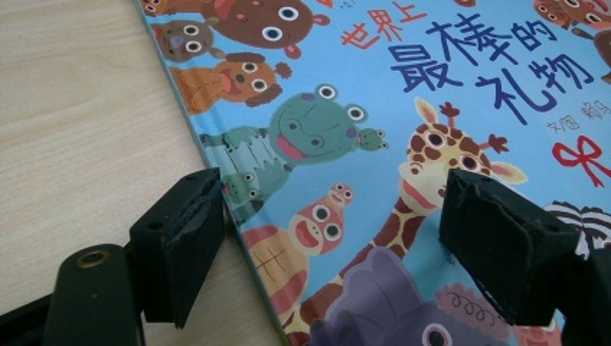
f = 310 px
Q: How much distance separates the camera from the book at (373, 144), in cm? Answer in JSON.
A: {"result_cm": 14.9}
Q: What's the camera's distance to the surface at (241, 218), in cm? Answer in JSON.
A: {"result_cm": 10.8}
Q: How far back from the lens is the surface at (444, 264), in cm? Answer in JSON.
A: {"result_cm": 11.2}
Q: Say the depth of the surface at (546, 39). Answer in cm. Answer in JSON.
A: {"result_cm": 21.2}
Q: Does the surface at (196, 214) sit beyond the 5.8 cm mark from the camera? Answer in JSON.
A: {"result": true}
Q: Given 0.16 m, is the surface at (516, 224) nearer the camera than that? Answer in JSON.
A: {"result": true}
